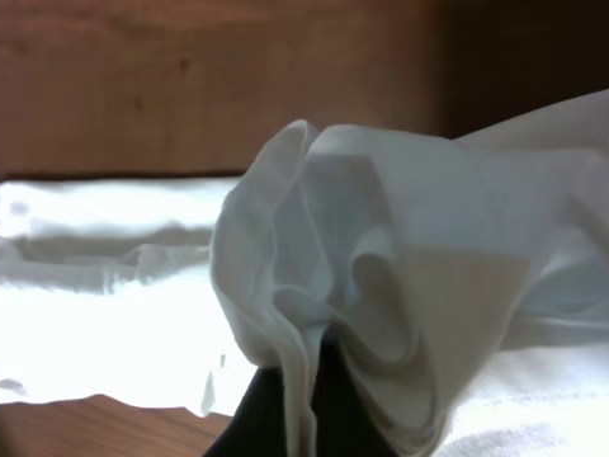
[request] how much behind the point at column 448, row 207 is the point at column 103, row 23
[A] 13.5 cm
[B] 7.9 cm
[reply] B
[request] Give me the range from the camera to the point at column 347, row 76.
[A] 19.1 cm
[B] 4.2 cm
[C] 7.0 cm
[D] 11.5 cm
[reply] A
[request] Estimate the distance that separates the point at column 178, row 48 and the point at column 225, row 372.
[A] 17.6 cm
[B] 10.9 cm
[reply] A
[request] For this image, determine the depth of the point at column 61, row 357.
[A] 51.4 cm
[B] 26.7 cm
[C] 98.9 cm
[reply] B
